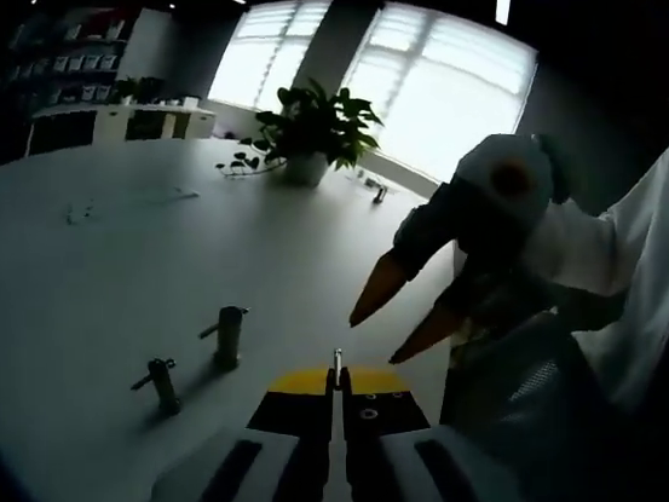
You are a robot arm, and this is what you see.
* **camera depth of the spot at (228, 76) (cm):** 297.9
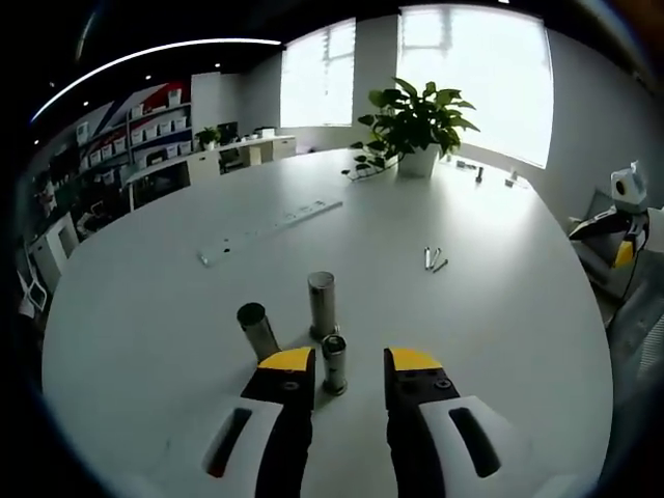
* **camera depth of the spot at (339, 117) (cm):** 272.5
